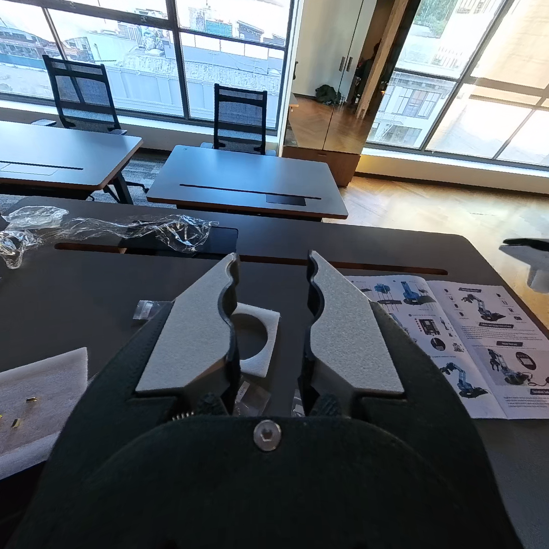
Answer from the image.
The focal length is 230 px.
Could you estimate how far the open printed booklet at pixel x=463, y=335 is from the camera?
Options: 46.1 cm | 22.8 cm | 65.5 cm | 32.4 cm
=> 46.1 cm
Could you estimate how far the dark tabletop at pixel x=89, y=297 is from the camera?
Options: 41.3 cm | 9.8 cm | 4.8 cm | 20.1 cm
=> 41.3 cm
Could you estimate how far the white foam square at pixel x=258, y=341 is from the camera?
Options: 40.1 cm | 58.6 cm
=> 40.1 cm
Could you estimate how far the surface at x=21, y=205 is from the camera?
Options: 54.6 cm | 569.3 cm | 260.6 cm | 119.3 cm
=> 54.6 cm
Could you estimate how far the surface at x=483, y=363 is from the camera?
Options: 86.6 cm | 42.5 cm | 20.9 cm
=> 42.5 cm
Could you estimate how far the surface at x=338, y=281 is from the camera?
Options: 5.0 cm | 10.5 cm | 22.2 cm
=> 10.5 cm
